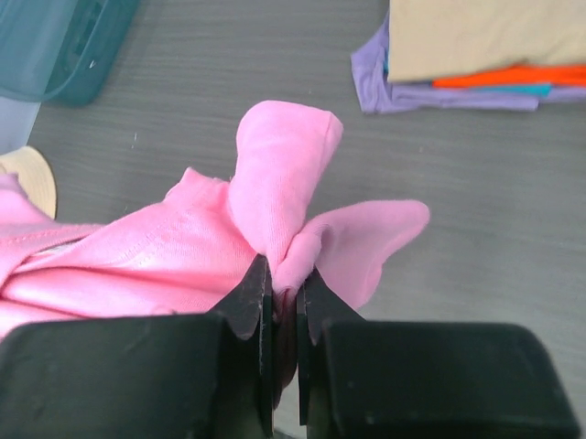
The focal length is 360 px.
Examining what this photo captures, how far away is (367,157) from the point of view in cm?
45.7

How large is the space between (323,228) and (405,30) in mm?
362

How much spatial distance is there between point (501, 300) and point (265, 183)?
34.6 cm

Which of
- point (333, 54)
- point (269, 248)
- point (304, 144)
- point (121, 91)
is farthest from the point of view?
point (121, 91)

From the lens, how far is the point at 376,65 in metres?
0.458

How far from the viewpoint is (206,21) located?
580mm

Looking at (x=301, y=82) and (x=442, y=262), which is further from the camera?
(x=301, y=82)

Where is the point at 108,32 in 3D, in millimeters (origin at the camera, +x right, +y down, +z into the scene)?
(-314, -316, 600)

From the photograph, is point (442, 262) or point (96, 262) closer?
point (96, 262)

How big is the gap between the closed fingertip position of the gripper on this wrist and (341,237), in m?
0.027

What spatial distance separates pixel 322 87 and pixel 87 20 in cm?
49.9

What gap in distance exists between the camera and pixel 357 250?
0.541ft

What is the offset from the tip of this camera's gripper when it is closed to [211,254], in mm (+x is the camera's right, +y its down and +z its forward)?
(-35, -2, 15)

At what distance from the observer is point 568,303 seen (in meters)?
0.365

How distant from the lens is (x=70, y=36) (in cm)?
67.3

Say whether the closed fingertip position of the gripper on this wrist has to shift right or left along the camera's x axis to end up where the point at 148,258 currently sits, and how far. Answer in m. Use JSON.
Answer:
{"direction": "left", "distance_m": 0.065}

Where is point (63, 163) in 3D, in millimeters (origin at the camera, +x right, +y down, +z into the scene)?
(-399, -97, 614)

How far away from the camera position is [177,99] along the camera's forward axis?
566mm

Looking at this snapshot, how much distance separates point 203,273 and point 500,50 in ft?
1.280

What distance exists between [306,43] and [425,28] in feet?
0.580

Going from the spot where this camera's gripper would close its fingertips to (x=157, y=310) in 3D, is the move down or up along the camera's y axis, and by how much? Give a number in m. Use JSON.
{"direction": "down", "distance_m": 0.022}

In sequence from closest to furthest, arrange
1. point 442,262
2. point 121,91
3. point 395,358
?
point 395,358 → point 442,262 → point 121,91

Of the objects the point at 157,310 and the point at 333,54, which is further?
the point at 333,54

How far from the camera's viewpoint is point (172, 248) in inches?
6.57

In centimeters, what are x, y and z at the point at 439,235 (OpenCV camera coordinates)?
(16.7, 1.9, 41.4)

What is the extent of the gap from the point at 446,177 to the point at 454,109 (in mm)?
88

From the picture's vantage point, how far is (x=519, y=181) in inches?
15.73
